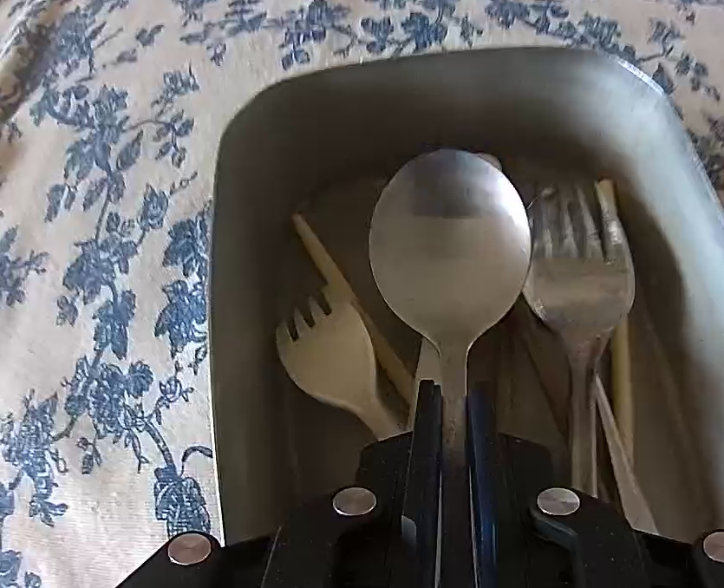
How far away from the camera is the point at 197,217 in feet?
0.63

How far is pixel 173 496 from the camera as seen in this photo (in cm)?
15.1

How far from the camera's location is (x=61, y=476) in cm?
15.7

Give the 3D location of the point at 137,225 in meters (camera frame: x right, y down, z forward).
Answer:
(-0.088, -0.025, 0.194)

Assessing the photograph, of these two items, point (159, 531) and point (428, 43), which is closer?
point (159, 531)

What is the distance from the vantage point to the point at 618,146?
0.15 meters

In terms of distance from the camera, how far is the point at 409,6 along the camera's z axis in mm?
226

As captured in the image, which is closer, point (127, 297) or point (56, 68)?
point (127, 297)

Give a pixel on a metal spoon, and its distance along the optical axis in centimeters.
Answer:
(450, 248), 13.8 centimeters

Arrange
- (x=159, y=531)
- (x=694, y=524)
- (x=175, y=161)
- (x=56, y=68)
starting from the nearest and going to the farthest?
1. (x=694, y=524)
2. (x=159, y=531)
3. (x=175, y=161)
4. (x=56, y=68)

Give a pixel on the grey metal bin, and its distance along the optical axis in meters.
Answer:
[253, 196], 0.146 meters

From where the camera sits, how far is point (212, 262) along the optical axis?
11.7 centimetres

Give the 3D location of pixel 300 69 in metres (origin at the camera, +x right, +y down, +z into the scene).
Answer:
(-0.029, -0.096, 0.217)

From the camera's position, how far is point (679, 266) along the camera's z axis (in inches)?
5.16

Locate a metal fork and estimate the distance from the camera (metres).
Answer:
(583, 274), 0.134 metres

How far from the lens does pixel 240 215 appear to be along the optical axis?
0.14m

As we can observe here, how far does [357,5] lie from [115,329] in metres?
0.18

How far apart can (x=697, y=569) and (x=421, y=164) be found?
11.6cm

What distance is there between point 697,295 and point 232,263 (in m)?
0.12

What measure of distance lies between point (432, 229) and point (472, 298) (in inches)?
0.83

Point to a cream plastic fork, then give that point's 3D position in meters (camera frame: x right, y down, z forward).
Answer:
[327,356], at (-0.009, 0.016, 0.139)
